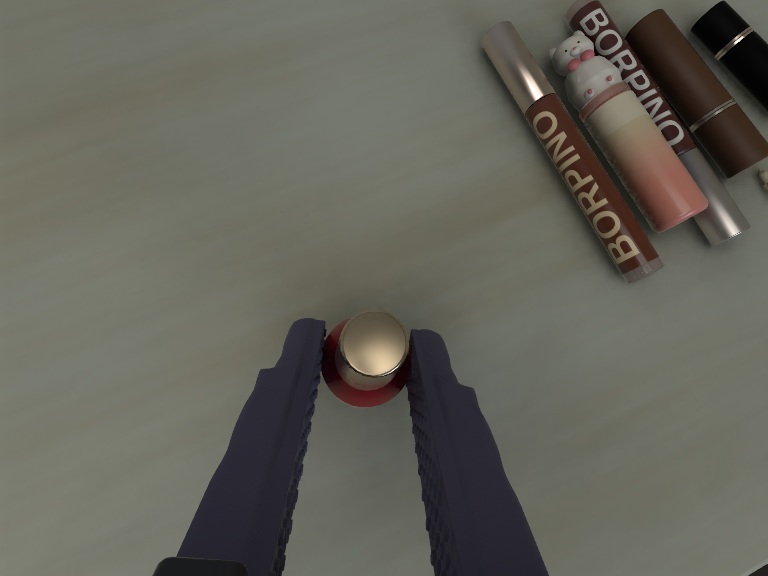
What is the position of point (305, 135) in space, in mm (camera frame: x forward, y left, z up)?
(222, 36, 70)

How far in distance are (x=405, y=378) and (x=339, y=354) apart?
3.9cm

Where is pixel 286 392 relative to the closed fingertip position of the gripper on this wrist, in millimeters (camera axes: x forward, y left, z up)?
(-51, 17, -5)

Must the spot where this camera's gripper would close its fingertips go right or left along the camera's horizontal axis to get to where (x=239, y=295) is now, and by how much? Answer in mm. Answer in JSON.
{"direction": "left", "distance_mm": 54}

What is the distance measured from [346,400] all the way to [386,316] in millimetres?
45

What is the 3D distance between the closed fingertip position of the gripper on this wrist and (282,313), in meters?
0.051

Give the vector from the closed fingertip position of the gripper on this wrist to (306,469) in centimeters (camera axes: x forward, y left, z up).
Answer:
(2.0, 2.4, -5.0)

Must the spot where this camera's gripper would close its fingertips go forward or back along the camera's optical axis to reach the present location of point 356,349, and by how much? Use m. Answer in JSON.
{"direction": "back", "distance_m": 0.054}

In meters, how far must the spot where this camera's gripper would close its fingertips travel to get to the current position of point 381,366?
0.055

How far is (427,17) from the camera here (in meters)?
0.243

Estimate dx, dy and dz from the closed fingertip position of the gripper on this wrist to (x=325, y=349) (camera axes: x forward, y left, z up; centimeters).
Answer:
(-1.6, 1.2, 0.1)

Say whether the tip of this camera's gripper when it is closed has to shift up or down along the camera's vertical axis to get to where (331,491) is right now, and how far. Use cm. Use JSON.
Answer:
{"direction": "down", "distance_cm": 5.8}

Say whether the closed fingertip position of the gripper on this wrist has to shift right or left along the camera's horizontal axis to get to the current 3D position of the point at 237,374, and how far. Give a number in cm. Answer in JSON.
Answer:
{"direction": "left", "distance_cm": 5.3}

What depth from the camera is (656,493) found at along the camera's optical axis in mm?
196

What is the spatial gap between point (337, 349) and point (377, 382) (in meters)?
0.013

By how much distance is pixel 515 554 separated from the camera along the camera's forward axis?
0.078 m

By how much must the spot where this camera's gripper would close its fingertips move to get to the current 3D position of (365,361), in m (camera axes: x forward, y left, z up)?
(-0.055, -0.002, 0.003)

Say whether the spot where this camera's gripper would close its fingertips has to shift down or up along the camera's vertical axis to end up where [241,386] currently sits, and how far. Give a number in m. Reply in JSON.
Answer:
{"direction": "down", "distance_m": 0.019}

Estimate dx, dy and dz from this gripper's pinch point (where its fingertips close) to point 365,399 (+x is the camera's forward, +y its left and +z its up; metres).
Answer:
(-0.020, -0.001, -0.014)

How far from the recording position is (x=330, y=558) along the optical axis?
7.09 inches
